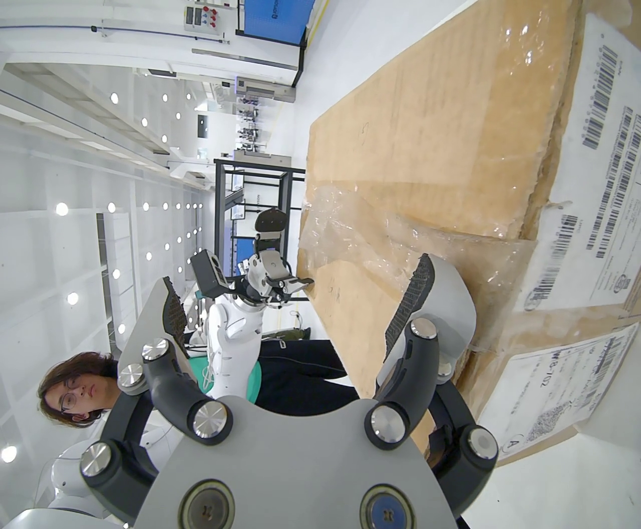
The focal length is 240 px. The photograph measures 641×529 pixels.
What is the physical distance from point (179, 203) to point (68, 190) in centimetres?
283.7

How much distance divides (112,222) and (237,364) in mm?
5437

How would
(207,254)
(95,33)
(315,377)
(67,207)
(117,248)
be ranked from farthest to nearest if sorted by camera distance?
1. (117,248)
2. (67,207)
3. (95,33)
4. (315,377)
5. (207,254)

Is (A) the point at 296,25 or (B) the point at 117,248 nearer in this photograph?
(A) the point at 296,25

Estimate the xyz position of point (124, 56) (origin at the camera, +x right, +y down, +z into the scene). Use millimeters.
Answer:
(-2644, -2897, 3173)

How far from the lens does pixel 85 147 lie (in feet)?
12.20

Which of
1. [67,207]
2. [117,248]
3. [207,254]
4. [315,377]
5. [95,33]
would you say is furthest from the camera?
[117,248]

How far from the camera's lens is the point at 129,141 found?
4647mm

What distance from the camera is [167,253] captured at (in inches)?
242.09

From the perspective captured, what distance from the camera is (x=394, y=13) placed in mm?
1445

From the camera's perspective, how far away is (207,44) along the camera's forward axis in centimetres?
340.8

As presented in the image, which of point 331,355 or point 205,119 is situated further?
point 205,119

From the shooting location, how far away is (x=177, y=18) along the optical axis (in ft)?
10.18

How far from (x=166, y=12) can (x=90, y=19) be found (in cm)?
100.6

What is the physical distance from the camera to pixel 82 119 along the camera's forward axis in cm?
350.8

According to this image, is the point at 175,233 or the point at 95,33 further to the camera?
the point at 175,233

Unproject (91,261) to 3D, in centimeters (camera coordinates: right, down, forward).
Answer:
(-380.6, 5.6, 406.0)

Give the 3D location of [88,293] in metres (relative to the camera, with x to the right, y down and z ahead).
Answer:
(-3.821, 0.609, 4.012)

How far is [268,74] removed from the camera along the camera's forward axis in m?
3.93

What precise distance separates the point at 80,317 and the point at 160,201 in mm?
3072

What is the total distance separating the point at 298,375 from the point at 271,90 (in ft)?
15.83

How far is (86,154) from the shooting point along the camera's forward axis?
381.7cm

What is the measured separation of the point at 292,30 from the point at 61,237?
464.3 centimetres
